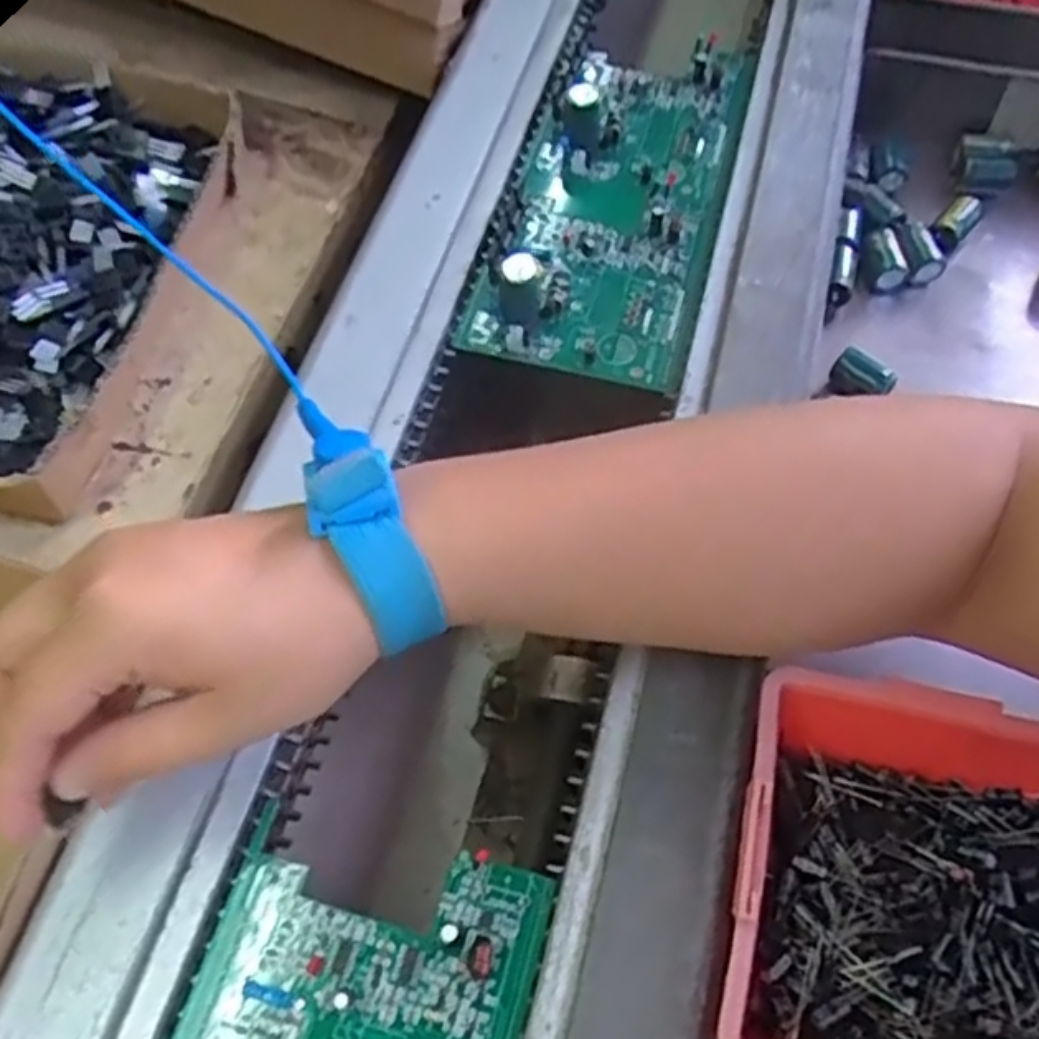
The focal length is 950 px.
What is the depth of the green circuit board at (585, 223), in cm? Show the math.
Opposite edges: (710, 54), (630, 387)
Real span ≈ 15.5 cm
Span in pixels = sqrt((710 - 630)^2 + (387 - 54)^2) = 342 px
Depth = focal length * real span / span in pixels = 950 * 15.5 / 342 = 43.1 cm
